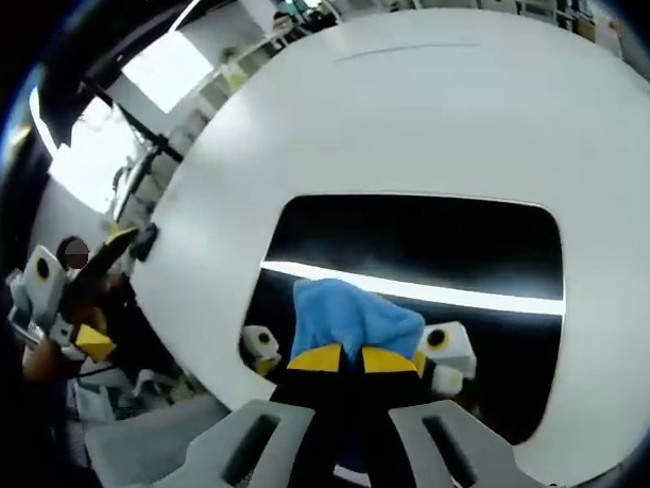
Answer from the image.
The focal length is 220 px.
how far is the point at (x=182, y=106) from the cloth at (x=355, y=316) in real life
(Unit: centimeters)

537.4

Assess if the point at (x=346, y=154) is at a larger distance from the camera than the point at (x=304, y=359).

yes

How much distance separates the camera from the point at (x=315, y=188) in centimeters?

20.9

